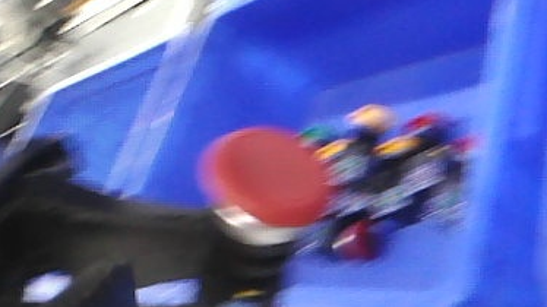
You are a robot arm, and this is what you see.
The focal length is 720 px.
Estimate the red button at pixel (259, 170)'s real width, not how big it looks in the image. 0.036 meters.
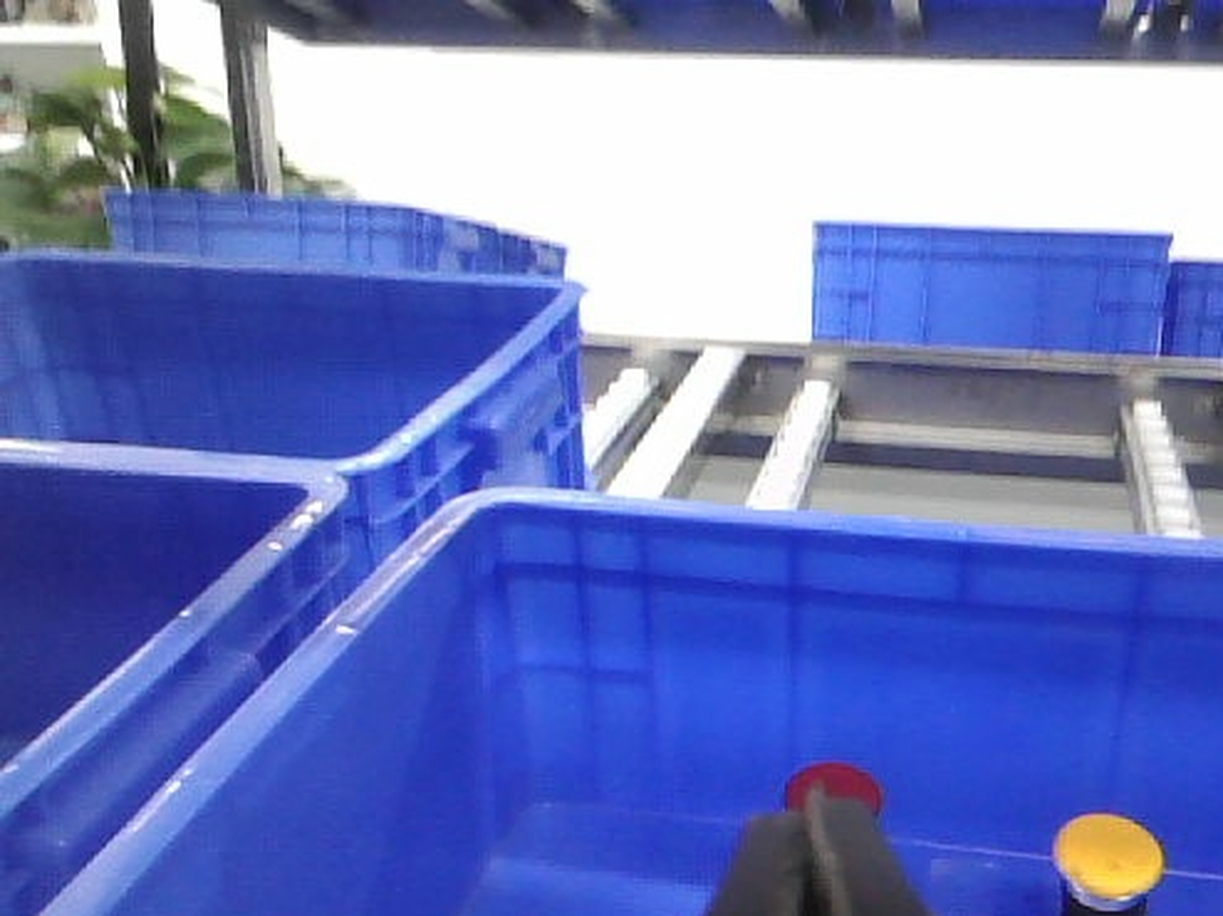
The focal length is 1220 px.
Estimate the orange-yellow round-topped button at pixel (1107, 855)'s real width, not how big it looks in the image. 0.038 meters.
